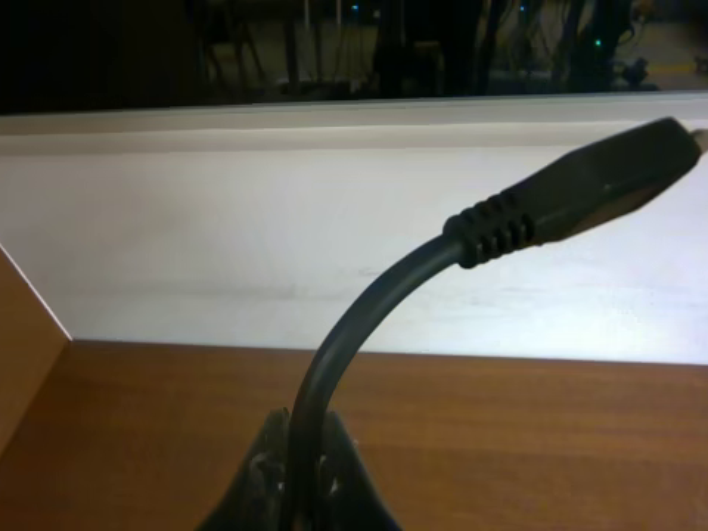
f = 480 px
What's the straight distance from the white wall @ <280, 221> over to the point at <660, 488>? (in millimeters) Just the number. 566
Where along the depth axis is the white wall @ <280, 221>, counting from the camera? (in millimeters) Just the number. 592
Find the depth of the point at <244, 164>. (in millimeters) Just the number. 538
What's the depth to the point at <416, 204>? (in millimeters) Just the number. 566
